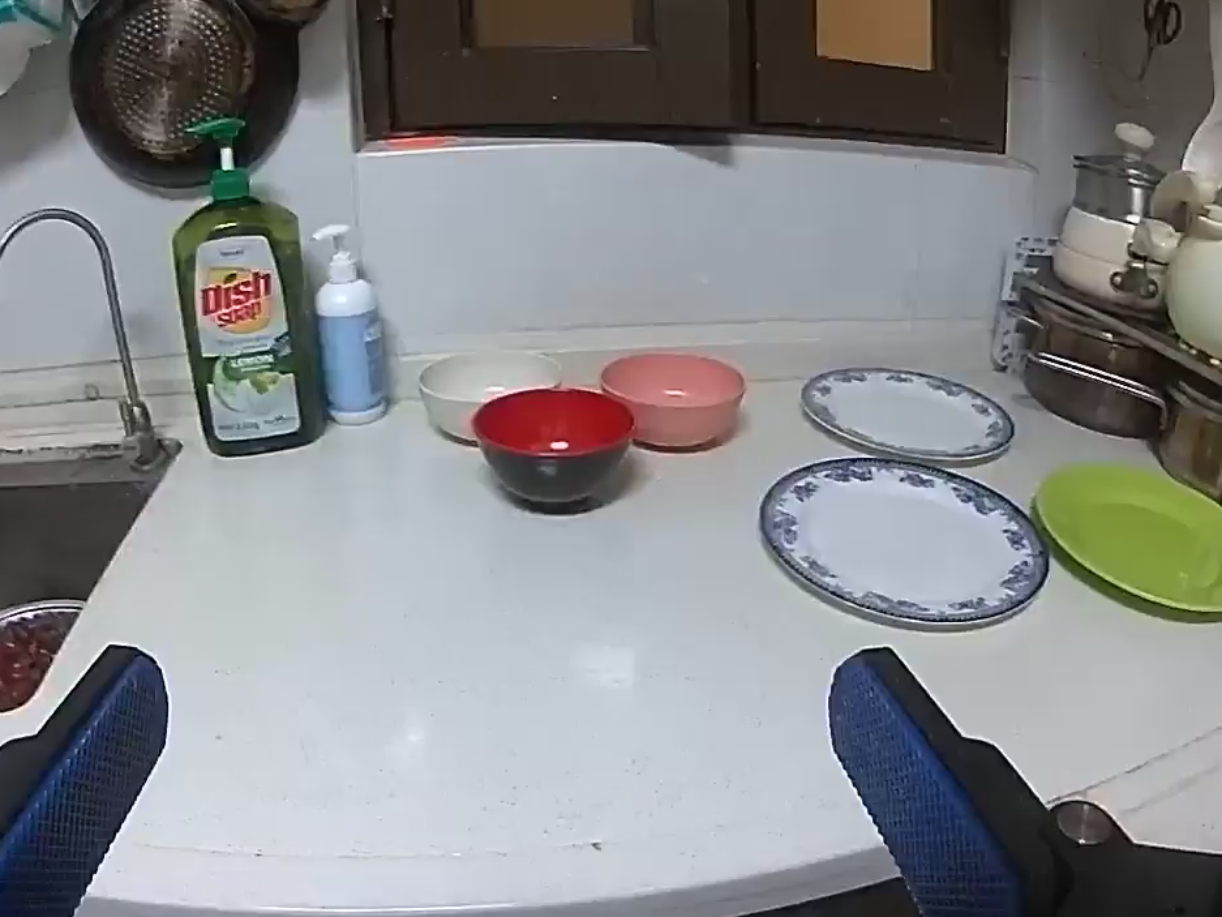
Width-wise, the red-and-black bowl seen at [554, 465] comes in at 102 millimeters.
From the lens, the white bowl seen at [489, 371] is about 759 millimeters away.
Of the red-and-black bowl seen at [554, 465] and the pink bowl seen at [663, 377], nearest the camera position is the red-and-black bowl.
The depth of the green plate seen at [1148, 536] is 478 millimeters.
